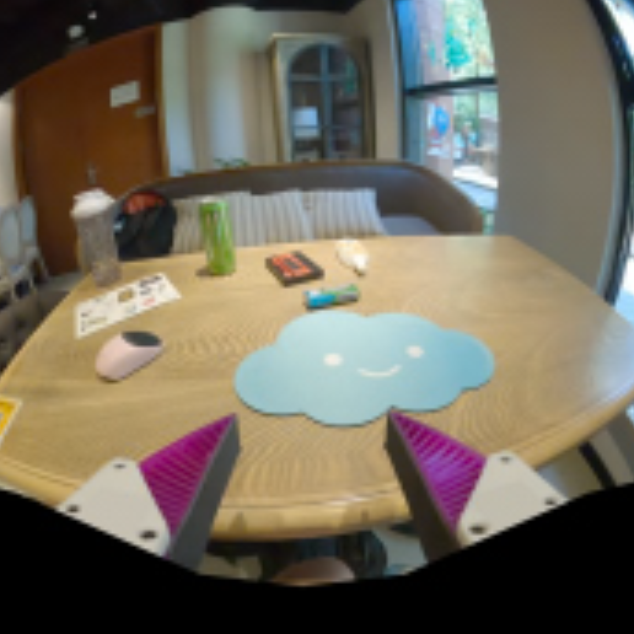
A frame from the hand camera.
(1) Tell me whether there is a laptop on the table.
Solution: No, there is no laptop on the table.
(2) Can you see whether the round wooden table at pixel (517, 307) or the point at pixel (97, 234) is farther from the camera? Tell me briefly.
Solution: The point at pixel (97, 234), by depth.
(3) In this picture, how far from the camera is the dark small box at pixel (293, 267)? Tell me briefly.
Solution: Around 59.9 cm.
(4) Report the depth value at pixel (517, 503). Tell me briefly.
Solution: 6.8 cm.
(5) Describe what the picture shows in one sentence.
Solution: A gripper with two purple-lined fingers faces a wooden table holding a smiling blue cloud-shaped mat, a pink computer mouse, a green bottle, a tumbler and other small items, with a cushioned sofa behind it.
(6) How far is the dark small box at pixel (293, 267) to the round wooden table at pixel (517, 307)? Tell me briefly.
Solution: Close to 41.5 cm.
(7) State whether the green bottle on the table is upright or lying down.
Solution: Upright
